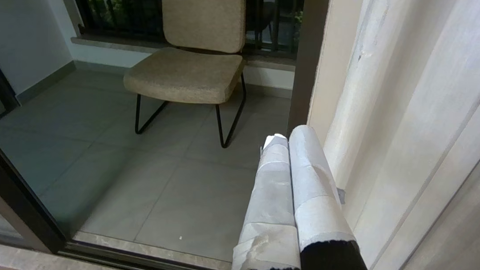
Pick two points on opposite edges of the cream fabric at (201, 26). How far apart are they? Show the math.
Real size ≈ 51.7 cm
Opposite edges: (163, 26), (244, 26)
Size in pixels = 244 - 163 = 81 px
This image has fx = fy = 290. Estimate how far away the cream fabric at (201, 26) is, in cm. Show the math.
Distance from the camera = focal length * real size / size in pixels = 290 * 51.7 / 81 = 185.1 cm
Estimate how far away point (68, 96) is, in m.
2.01
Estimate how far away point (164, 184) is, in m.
1.49
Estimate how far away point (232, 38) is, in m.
1.77
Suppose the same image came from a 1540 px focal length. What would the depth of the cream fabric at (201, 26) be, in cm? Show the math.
Distance from the camera = focal length * real size / size in pixels = 1540 * 51.7 / 81 = 982.9 cm
